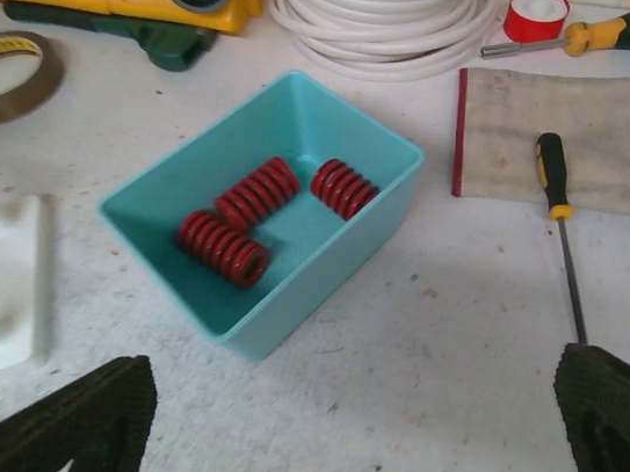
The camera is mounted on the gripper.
### How far sideways must you move the gripper to be aligned with the teal plastic bin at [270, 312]? Reply in plain English.
From here, 3.6 cm left.

### Determine if the end effector, advanced 6 cm along its pointing direction, would still be short of the teal plastic bin.
Yes

